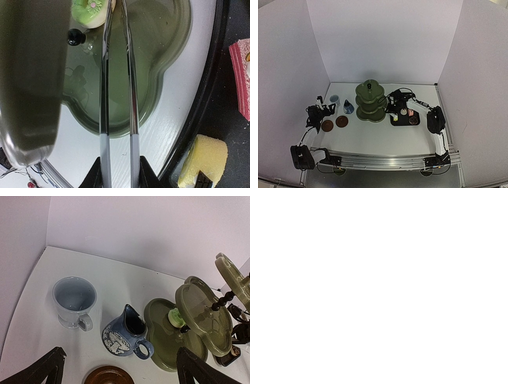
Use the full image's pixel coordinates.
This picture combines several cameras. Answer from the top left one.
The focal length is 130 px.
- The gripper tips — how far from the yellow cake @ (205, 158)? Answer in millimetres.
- Approximately 74 mm.
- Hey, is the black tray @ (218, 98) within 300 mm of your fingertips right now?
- Yes.
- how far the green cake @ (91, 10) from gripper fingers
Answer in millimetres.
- That's about 165 mm.
